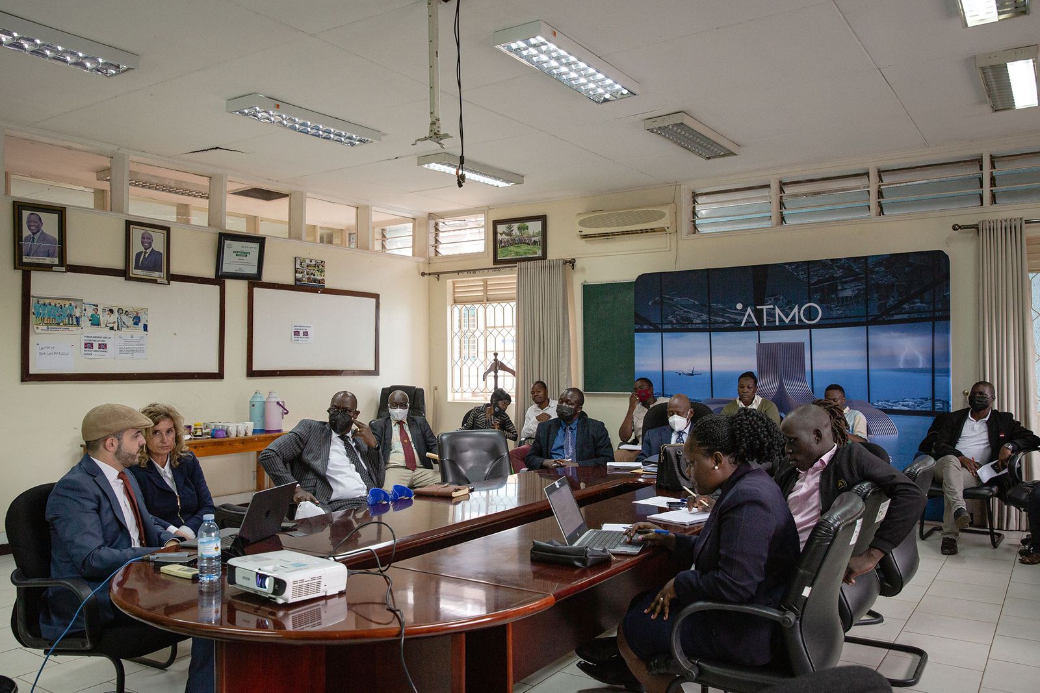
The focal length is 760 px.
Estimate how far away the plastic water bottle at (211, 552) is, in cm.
232.0
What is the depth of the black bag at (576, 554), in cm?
257.8
